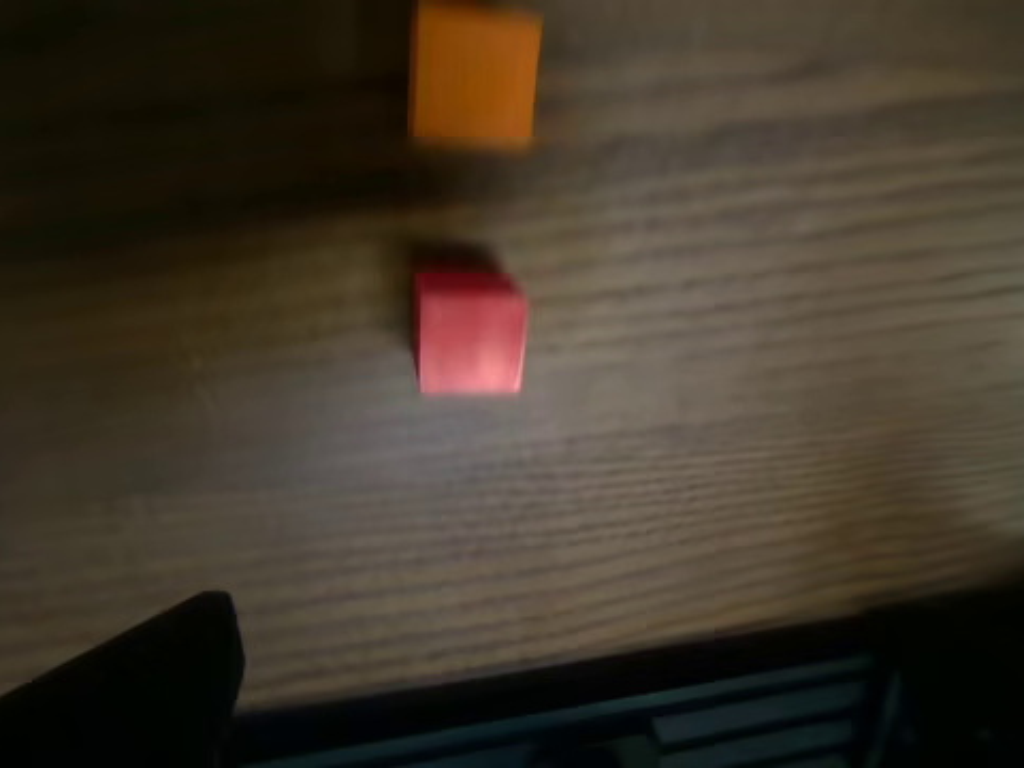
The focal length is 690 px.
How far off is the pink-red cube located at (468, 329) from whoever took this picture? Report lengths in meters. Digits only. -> 0.165
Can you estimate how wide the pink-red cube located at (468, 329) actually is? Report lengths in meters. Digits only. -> 0.026
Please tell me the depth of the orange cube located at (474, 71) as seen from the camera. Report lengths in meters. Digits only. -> 0.145
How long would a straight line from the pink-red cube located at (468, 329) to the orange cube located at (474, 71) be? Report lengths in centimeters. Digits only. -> 5.6
